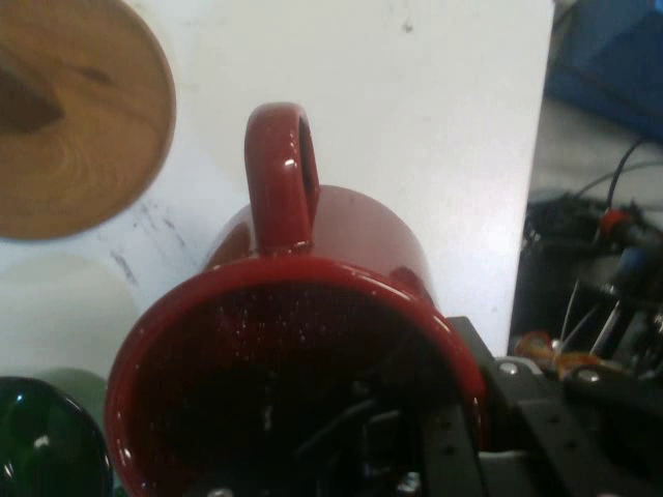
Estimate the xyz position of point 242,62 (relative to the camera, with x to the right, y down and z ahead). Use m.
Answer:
(-0.052, -0.107, 0.365)

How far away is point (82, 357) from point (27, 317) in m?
0.04

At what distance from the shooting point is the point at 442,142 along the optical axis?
1.217 feet

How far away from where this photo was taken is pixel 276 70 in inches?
14.41

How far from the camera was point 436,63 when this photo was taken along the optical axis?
37.3 centimetres

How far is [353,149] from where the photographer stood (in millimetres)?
367

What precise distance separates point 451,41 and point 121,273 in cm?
23.4

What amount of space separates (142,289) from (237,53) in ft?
0.48

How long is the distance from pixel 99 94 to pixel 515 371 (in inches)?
11.43

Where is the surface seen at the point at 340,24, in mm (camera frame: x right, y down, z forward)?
(5, -132, 370)

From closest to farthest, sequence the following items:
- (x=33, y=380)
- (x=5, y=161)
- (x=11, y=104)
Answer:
(x=33, y=380) < (x=11, y=104) < (x=5, y=161)

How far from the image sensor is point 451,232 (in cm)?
36.9

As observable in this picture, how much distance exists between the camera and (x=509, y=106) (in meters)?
0.38

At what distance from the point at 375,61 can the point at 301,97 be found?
4.9 centimetres

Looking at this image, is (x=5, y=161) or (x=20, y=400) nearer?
(x=20, y=400)

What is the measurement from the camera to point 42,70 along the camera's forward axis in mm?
344

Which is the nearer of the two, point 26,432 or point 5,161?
point 26,432

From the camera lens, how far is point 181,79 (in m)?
0.36

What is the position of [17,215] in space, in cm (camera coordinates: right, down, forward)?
(-17.1, -1.7, 34.4)

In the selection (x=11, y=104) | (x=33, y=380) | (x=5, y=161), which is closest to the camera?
(x=33, y=380)

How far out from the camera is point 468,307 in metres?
0.37

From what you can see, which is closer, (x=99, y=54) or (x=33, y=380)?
(x=33, y=380)

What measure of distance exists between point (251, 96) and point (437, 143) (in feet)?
0.37
